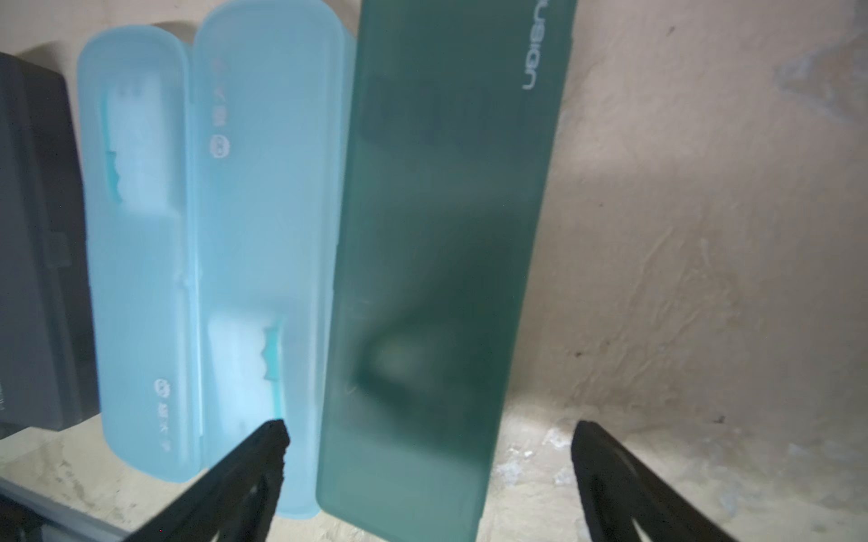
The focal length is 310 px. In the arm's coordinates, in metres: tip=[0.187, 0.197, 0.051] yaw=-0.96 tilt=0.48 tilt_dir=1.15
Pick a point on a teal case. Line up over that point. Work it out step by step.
Teal case: pixel (267, 235)
Going straight down, the gripper lands at: (445, 410)
Offset right in the image ≈ -0.081 m
Offset up in the image ≈ 0.062 m
Image right, in the arm's axes = (cos(yaw), sin(yaw)) = (cos(-0.96), sin(-0.96)) = (0.574, -0.819)
Image up, in the arm's axes = (-sin(yaw), cos(yaw)) = (0.819, 0.574)
Move = offset right × image right + offset up × image up = -0.081 × (0.574, -0.819) + 0.062 × (0.819, 0.574) = (0.004, 0.102) m
New position = tip + move = (0.187, 0.197) + (0.004, 0.102) = (0.191, 0.299) m
Distance to move = √(0.004² + 0.102²) = 0.102 m
Lined up already (within 0.02 m)? 0.102 ≥ 0.02, so no
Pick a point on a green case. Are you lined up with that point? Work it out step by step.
Green case: pixel (445, 263)
Going straight down, the gripper lands at: (445, 410)
Offset right in the image ≈ 0.001 m
Offset up in the image ≈ 0.052 m
Image right, in the arm's axes = (cos(yaw), sin(yaw)) = (cos(-0.96), sin(-0.96)) = (0.574, -0.819)
Image up, in the arm's axes = (-sin(yaw), cos(yaw)) = (0.819, 0.574)
Move = offset right × image right + offset up × image up = 0.001 × (0.574, -0.819) + 0.052 × (0.819, 0.574) = (0.043, 0.029) m
New position = tip + move = (0.187, 0.197) + (0.043, 0.029) = (0.230, 0.226) m
Distance to move = √(0.043² + 0.029²) = 0.052 m
Lined up (within 0.02 m)? 0.052 ≥ 0.02, so no
